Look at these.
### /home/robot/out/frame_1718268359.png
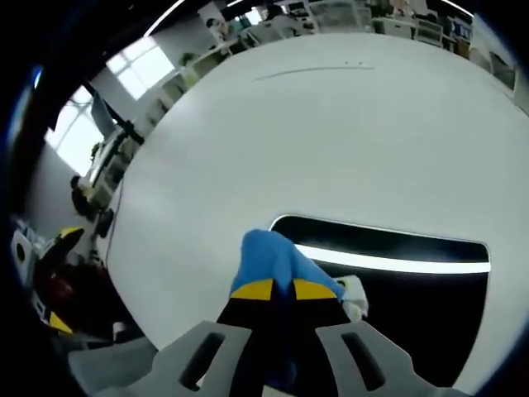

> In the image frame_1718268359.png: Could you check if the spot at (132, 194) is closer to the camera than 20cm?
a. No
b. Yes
a.
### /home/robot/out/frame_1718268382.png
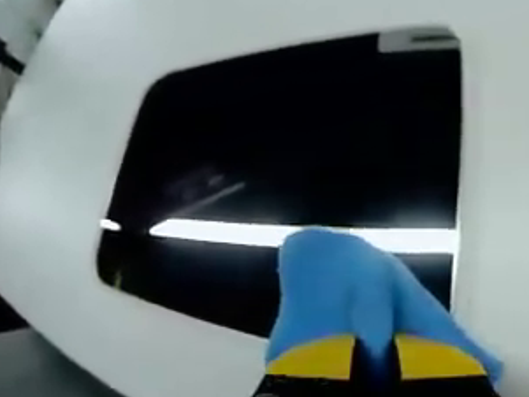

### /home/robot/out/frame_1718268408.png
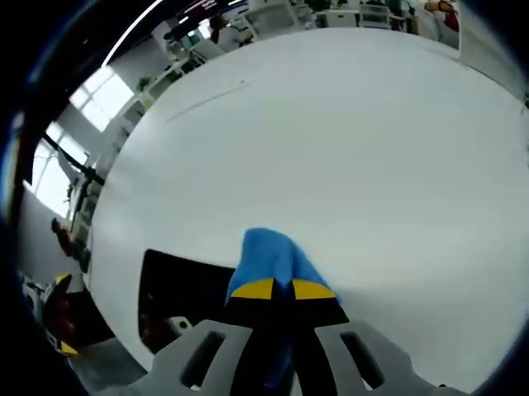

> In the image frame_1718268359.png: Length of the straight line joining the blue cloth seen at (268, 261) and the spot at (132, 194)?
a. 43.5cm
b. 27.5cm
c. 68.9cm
a.
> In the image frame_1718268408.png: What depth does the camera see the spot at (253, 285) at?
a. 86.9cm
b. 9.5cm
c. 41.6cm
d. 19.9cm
b.
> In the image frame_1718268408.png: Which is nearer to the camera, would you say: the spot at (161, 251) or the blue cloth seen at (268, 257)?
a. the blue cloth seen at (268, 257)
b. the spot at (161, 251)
a.
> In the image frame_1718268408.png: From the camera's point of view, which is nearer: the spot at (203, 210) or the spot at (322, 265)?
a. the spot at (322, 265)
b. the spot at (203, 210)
a.
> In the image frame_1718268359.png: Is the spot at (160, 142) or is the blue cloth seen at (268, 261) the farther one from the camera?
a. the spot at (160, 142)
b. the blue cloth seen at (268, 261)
a.
